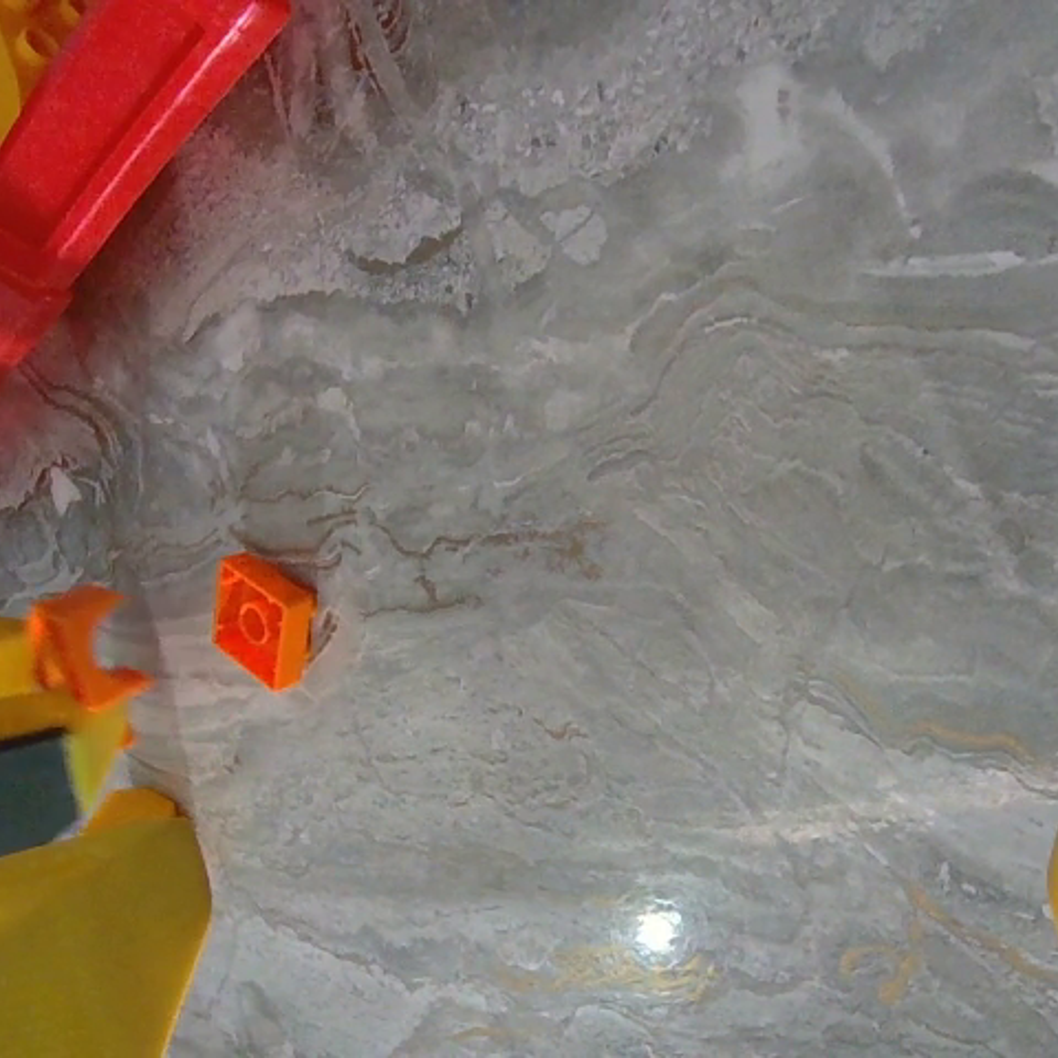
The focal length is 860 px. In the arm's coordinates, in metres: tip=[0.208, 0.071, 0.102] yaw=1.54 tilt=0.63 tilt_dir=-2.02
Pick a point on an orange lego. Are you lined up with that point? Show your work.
Orange lego: at (261, 607)
Going straight down, the gripper lands at: (882, 630)
Offset right in the image ≈ -0.180 m
Offset up in the image ≈ -0.018 m (measured in the arm's xy plane; from this camera angle, the point appears above the landing spot)
Image right, in the arm's axes = (cos(yaw), sin(yaw)) = (cos(1.54), sin(1.54)) = (0.031, 1.000)
Image up, in the arm's axes = (-sin(yaw), cos(yaw)) = (-1.000, 0.031)
Move = offset right × image right + offset up × image up = -0.180 × (0.031, 1.000) + (-0.018) × (-1.000, 0.031) = (0.012, -0.181) m
New position = tip + move = (0.208, 0.071) + (0.012, -0.181) = (0.220, -0.110) m
Length of the move = √(0.012² + (-0.181)²) = 0.181 m
Lined up (within 0.02 m)? 0.181 ≥ 0.02, so no
